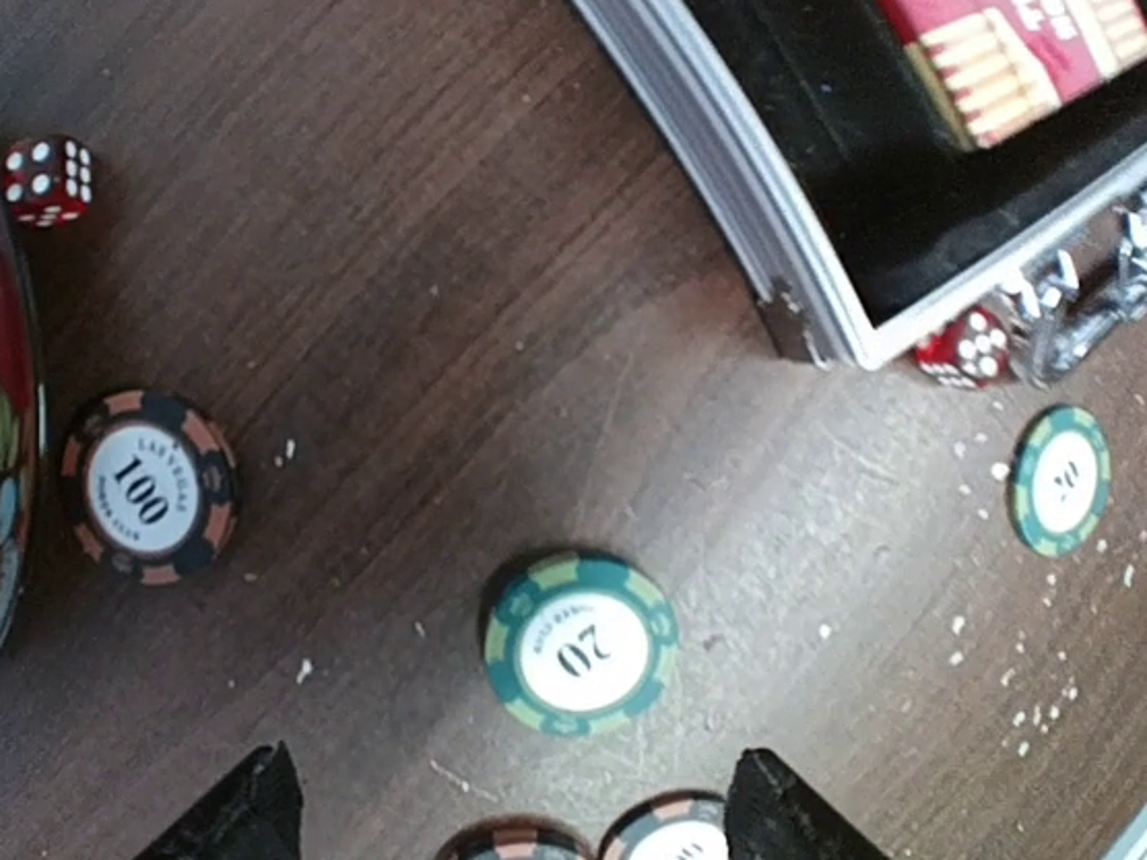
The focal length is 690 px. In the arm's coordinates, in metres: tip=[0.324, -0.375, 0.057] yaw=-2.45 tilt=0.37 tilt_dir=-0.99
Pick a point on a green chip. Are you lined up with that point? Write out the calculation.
Green chip: at (1061, 471)
Going straight down, the gripper lands at: (503, 679)
Error right in the picture: about 0.147 m
Error up in the picture: about 0.039 m
Picture right, in the arm's axes = (cos(yaw), sin(yaw)) = (cos(-2.45), sin(-2.45)) = (-0.770, -0.638)
Picture up, in the arm's axes = (-sin(yaw), cos(yaw)) = (0.638, -0.770)
Move = error right * picture right + error up * picture up = 0.147 * (-0.770, -0.638) + 0.039 * (0.638, -0.770) = (-0.088, -0.124) m
New position = tip + move = (0.324, -0.375) + (-0.088, -0.124) = (0.236, -0.499) m
Length of the move = sqrt((-0.088)^2 + (-0.124)^2) = 0.152 m
Lined up (within 0.02 m)? 0.152 >= 0.02, so no
